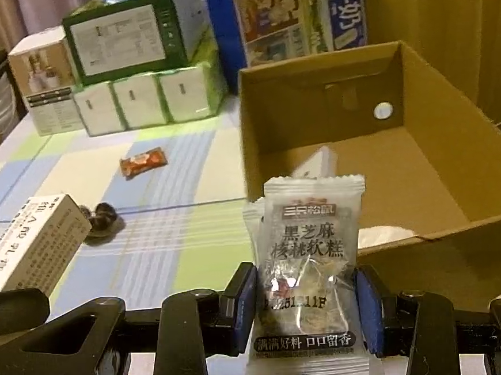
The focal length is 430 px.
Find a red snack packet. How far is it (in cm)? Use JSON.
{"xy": [151, 159], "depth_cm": 60.3}
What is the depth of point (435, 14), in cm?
84.8
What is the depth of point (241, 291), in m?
0.11
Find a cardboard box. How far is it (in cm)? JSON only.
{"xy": [443, 174], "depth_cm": 48.7}
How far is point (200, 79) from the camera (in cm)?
65.9
